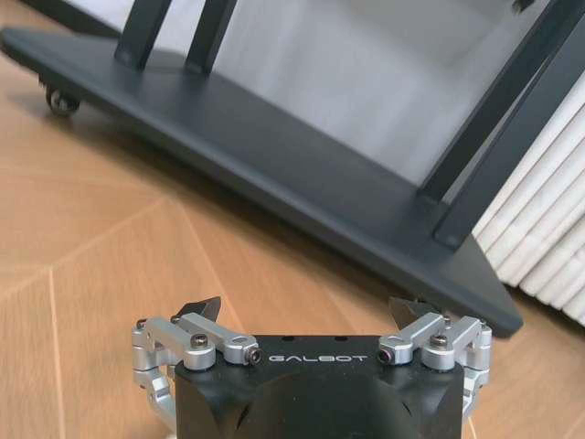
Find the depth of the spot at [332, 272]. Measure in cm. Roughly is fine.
48 centimeters.
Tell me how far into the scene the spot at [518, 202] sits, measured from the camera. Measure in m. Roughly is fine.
0.63 meters.
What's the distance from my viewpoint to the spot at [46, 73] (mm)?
412 millimeters.
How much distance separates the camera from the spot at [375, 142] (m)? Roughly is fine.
0.80 meters.
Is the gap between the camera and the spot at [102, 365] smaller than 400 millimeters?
Yep.
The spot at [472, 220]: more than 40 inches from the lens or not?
Nope.
